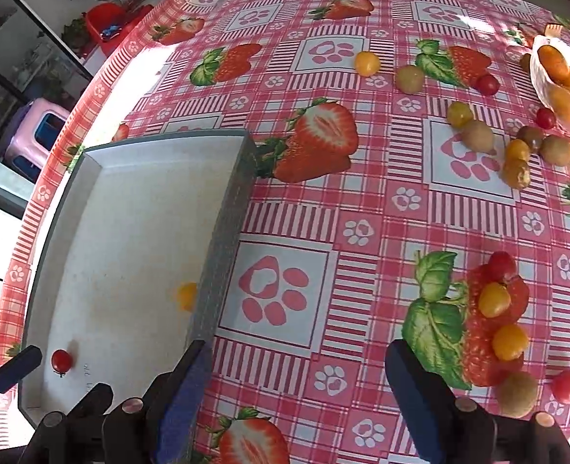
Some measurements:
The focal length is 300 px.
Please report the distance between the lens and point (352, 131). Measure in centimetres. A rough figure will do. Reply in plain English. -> Point (352, 131) lies at roughly 22 centimetres from the camera.
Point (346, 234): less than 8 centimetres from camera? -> no
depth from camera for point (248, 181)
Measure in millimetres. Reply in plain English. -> Point (248, 181) lies at roughly 210 millimetres from the camera.
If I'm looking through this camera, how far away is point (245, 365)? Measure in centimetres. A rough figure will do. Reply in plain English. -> The distance from the camera to point (245, 365) is 17 centimetres.
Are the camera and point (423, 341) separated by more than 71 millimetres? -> yes
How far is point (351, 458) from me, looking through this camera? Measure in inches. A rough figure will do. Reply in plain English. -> Looking through the camera, point (351, 458) is about 5 inches away.
